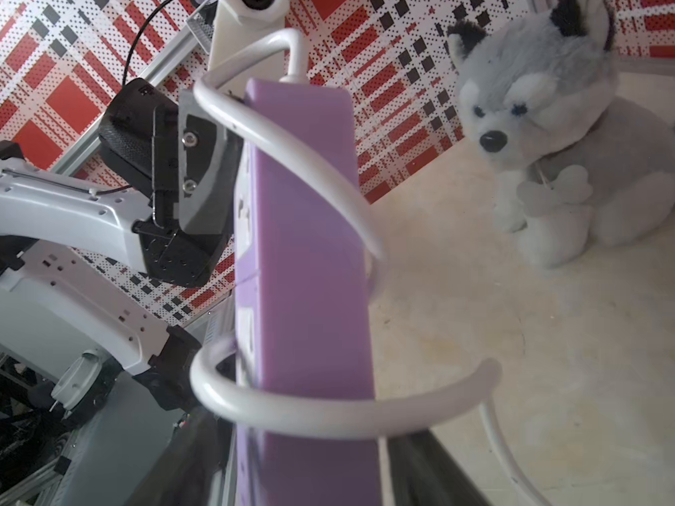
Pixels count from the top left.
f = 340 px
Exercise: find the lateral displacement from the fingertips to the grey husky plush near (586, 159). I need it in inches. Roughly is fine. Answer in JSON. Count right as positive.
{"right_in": 10}
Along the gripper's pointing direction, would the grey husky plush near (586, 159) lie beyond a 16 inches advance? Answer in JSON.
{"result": false}
